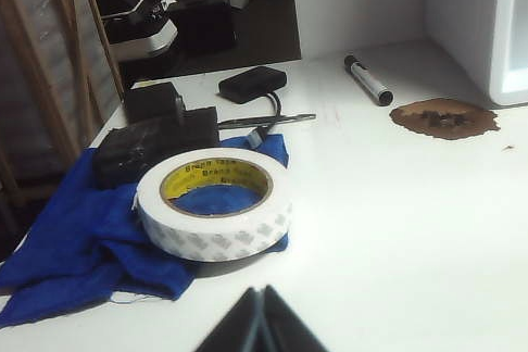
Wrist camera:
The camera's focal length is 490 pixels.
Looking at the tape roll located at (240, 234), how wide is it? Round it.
Around 10 centimetres.
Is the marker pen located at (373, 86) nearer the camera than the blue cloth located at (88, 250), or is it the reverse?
The blue cloth.
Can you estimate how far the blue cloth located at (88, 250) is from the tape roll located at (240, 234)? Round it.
Around 11 centimetres.
